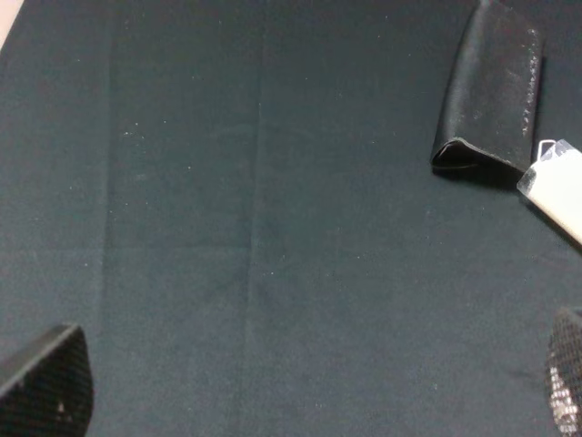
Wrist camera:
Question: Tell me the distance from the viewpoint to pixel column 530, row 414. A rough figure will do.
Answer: Around 348 millimetres.

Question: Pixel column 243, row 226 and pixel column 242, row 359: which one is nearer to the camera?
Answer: Pixel column 242, row 359.

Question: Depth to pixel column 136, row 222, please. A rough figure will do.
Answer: Around 411 millimetres.

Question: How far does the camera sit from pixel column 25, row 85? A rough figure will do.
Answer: Around 481 millimetres.

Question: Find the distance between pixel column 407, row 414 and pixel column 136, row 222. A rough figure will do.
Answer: Around 230 millimetres.

